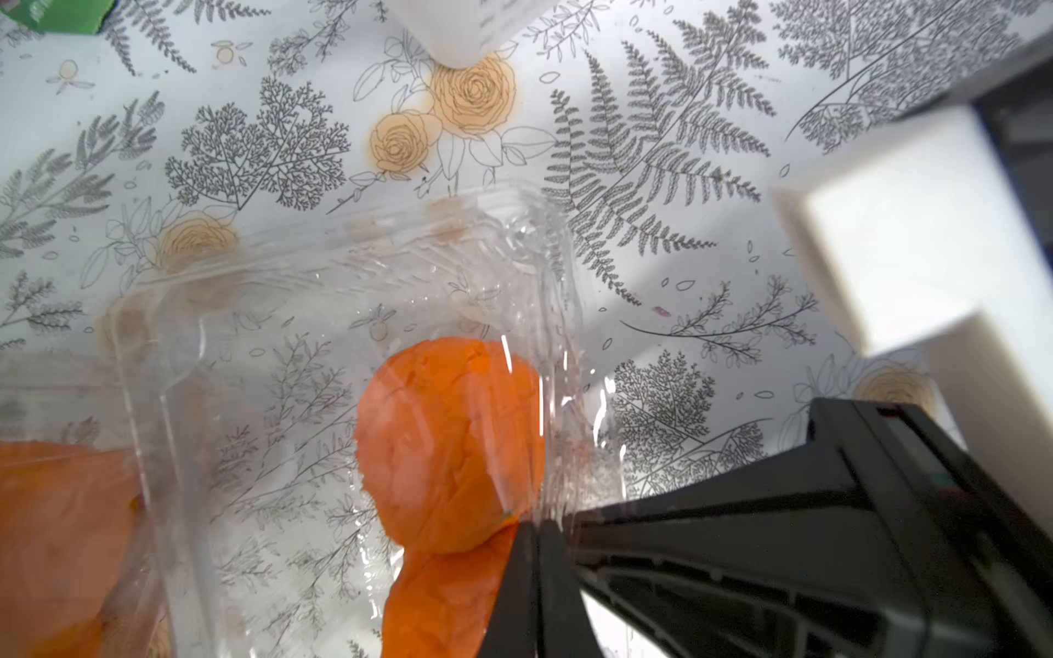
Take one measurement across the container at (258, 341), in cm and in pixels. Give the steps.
Physical span ≈ 20.3 cm
Opposite edges: (144, 480), (580, 392)
Span in the image = √((580 - 144)² + (480 - 392)²) = 445 px
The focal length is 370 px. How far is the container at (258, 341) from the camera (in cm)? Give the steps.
Depth = focal length × physical span / span in the image = 370 × 20.3 / 445 = 16.9 cm
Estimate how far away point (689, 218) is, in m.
0.170
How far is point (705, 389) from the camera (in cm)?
16.9
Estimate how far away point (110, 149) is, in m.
0.170
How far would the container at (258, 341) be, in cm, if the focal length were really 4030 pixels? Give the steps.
Depth = focal length × physical span / span in the image = 4030 × 20.3 / 445 = 183.8 cm
